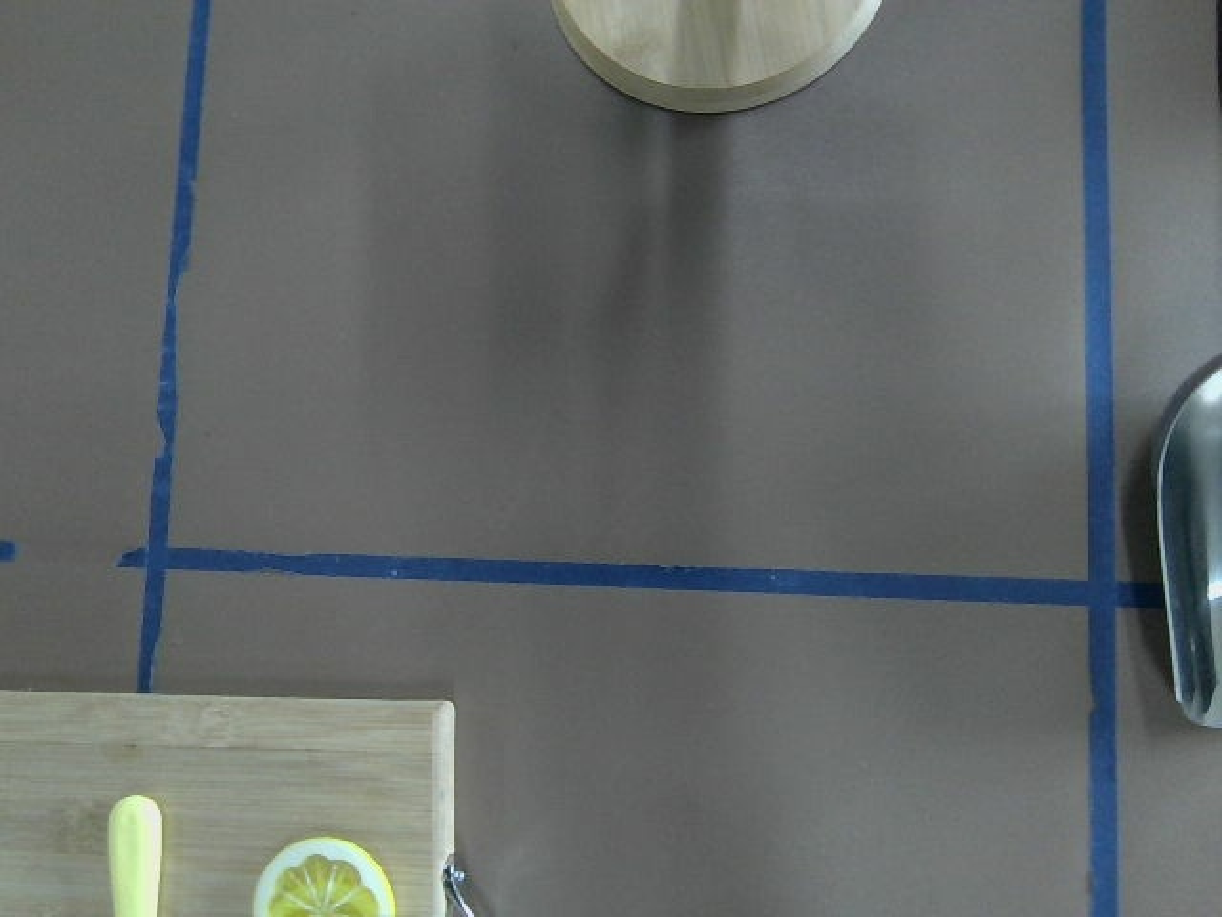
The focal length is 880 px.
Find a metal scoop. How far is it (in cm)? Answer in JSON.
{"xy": [1190, 444], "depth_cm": 32.0}
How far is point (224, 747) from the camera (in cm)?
37.2
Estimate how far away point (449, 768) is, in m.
0.371
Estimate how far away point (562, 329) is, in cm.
38.5
